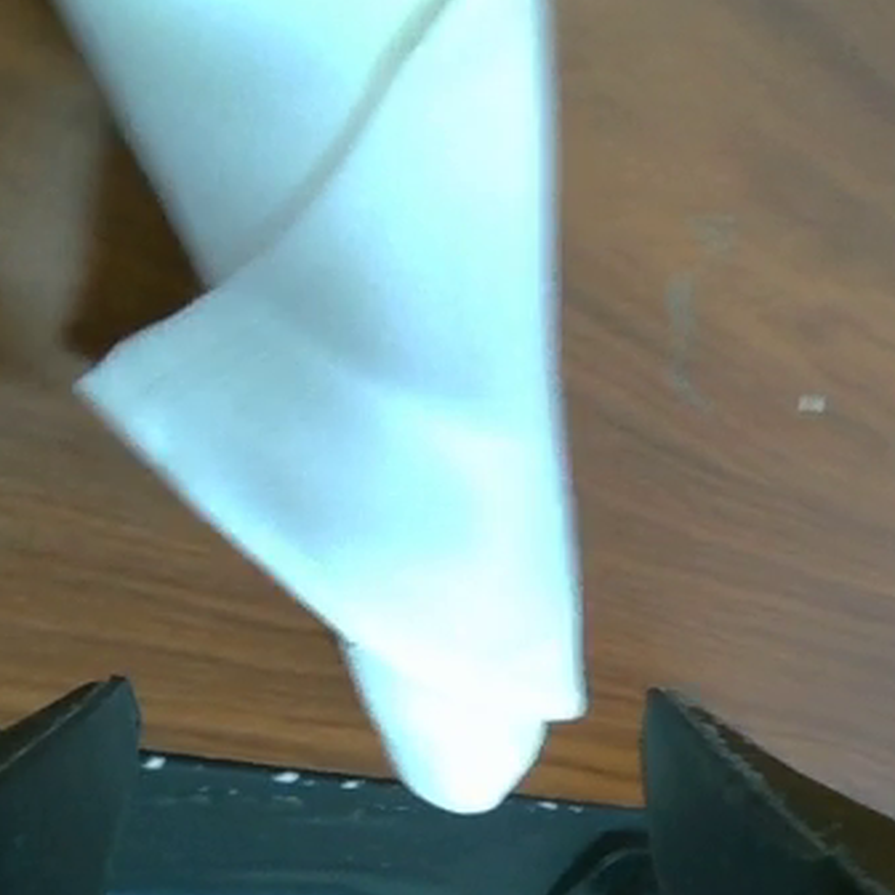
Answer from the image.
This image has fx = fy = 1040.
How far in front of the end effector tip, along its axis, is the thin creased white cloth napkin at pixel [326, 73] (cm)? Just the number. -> 4.7
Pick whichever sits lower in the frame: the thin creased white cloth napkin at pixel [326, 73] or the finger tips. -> the finger tips
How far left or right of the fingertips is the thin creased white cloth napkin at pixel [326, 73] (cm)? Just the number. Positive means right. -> -0.6
